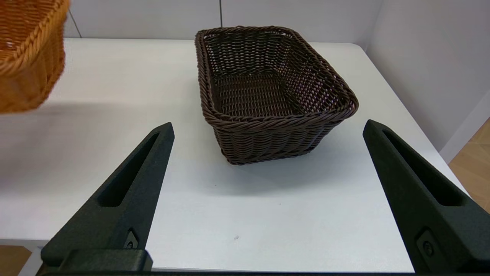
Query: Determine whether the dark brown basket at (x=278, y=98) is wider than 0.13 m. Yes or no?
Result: Yes.
